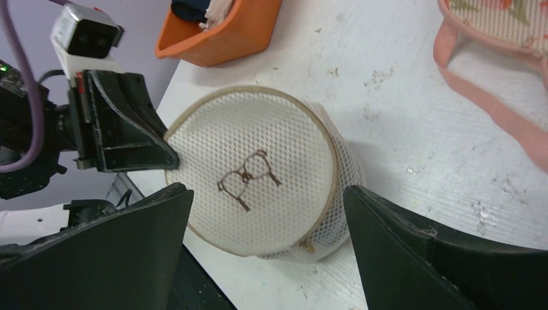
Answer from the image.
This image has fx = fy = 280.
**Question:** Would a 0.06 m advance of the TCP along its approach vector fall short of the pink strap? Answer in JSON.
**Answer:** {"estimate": true}

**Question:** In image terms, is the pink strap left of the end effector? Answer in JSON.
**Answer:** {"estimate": false}

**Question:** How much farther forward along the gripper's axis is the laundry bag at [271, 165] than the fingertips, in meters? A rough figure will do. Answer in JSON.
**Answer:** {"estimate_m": 0.07}

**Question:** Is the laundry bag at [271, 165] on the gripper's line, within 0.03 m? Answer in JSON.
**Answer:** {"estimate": false}

